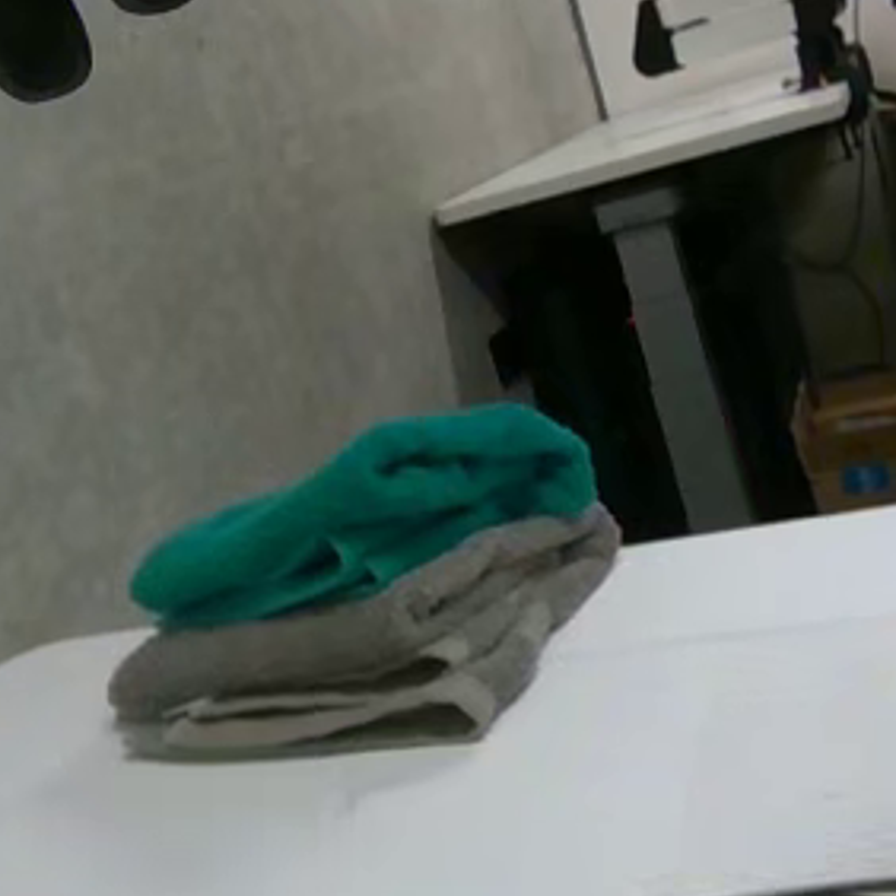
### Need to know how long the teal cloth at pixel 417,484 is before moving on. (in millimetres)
It's about 252 mm long.

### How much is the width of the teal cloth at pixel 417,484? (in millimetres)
I'd estimate 64 mm.

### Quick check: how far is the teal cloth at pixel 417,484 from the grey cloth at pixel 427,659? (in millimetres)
That's roughly 81 mm.

